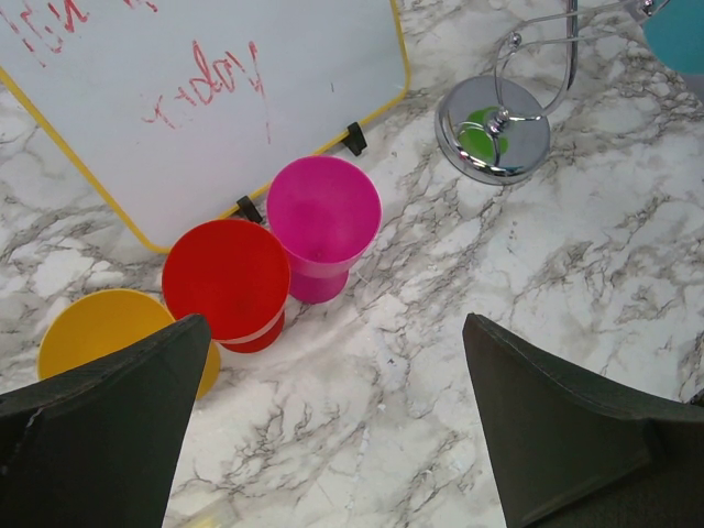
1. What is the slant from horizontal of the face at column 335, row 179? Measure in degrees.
About 82 deg.
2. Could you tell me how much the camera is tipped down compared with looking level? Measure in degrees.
About 72 deg.
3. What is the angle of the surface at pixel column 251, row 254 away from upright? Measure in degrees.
About 17 deg.
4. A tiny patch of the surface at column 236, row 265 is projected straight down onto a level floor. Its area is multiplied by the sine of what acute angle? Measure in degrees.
About 16 deg.
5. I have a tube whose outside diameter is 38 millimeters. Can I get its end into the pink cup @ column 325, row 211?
Yes.
